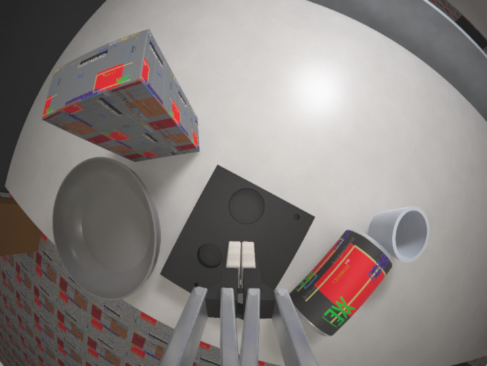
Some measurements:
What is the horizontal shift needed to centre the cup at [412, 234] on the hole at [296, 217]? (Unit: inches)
5.5 inches

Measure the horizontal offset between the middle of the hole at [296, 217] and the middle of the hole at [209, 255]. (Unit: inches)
4.1 inches

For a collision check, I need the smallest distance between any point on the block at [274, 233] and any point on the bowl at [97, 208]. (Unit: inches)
0.3 inches

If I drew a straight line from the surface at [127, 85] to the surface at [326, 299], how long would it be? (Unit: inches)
9.4 inches

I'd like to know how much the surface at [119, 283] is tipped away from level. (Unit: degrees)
44°

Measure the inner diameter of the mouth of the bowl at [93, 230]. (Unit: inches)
6.9 inches

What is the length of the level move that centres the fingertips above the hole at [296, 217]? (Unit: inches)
2.4 inches

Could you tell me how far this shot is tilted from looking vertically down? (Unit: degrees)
7°

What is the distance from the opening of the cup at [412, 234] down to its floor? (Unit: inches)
2.3 inches

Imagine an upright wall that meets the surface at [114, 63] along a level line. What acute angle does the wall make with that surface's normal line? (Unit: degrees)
0°

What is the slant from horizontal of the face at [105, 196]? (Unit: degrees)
0°

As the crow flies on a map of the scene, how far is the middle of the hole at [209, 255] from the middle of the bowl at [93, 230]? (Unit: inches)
5.8 inches

